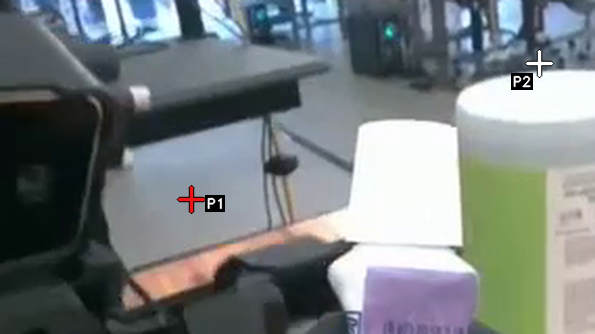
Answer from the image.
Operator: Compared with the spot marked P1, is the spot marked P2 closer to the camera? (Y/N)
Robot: N
